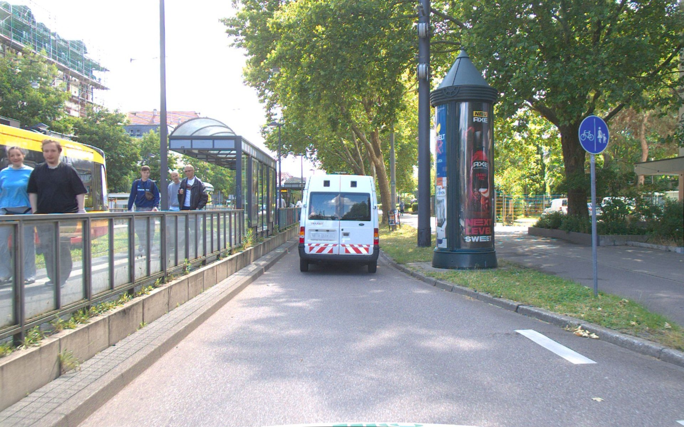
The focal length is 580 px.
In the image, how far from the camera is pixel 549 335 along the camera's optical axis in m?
7.03

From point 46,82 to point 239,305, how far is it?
4110cm

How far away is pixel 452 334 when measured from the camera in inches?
276

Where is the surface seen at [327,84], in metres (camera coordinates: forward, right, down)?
(24.28, -0.83, -5.04)

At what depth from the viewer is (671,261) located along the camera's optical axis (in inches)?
555

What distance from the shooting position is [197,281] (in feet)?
30.1

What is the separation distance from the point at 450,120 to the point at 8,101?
37490 mm

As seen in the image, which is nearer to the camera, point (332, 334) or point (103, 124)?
point (332, 334)

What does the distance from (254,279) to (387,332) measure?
5.55m

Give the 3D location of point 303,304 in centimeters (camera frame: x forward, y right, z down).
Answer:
(930, -72, 146)

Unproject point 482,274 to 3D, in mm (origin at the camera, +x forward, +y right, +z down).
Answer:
(12621, 2962, 1345)

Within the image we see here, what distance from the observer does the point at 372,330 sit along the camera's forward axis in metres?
7.35

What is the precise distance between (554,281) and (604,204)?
11.6 metres

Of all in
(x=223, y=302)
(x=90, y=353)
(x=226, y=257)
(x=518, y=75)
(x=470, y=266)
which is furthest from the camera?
(x=518, y=75)

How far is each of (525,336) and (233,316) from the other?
4.02 metres

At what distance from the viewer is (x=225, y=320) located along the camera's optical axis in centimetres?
792

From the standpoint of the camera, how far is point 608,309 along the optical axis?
8.29 m

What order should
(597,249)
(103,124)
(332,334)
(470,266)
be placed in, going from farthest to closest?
(103,124) > (597,249) > (470,266) > (332,334)

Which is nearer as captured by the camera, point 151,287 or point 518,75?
point 151,287

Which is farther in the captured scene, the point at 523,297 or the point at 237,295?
the point at 237,295

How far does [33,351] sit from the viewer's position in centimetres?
431

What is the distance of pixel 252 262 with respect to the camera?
14768 mm

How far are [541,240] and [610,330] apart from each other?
15.2 metres
